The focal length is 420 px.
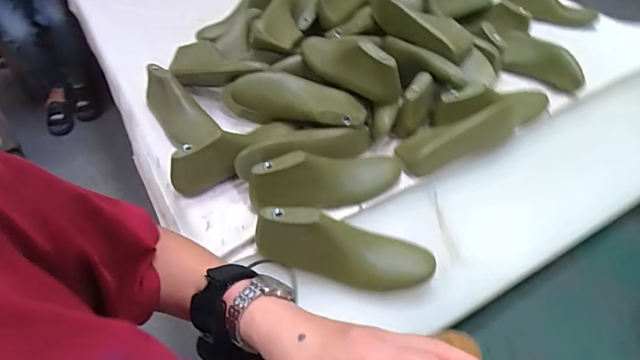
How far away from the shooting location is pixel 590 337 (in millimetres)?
631

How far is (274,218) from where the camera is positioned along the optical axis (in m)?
0.60

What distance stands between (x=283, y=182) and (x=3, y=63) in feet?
7.01

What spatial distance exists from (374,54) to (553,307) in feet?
1.68

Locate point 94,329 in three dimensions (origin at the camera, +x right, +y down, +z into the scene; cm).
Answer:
(-11.2, 7.4, 20.6)

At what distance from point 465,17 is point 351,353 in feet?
3.37

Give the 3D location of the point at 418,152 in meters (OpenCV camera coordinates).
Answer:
(0.181, -0.050, 0.763)

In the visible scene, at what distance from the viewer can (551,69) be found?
0.94 meters

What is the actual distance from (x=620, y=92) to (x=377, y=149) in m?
0.65

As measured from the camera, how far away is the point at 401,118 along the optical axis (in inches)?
32.01

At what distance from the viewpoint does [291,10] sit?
3.453 ft

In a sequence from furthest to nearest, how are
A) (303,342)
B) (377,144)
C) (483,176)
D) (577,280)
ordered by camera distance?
(377,144) → (483,176) → (577,280) → (303,342)

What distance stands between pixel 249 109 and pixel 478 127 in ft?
1.46

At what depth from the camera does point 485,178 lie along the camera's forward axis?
30.00 inches

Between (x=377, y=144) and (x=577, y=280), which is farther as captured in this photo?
(x=377, y=144)

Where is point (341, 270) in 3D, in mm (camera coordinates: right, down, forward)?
(31, 132, 607)

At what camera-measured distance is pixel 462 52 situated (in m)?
0.88

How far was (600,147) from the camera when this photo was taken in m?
0.90

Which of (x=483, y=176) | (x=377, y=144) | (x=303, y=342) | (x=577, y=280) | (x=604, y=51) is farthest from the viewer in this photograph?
(x=604, y=51)

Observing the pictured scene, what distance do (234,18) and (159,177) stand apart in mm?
487

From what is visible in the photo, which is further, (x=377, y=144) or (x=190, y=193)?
(x=377, y=144)

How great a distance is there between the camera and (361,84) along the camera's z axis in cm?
83.5
